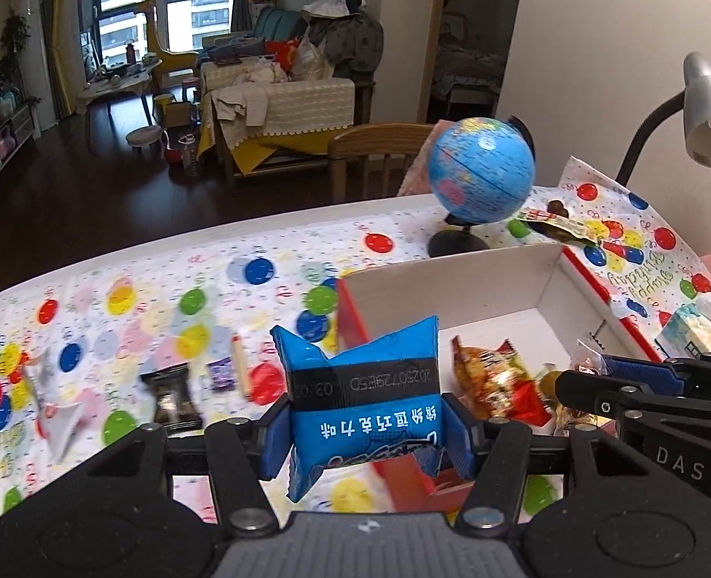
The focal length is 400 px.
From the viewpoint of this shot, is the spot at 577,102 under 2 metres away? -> yes
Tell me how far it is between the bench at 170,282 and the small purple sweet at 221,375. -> roughly 0.18 metres
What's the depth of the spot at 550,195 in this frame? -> roughly 0.72 metres
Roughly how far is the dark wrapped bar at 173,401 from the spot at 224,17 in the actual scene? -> roughly 4.83 metres
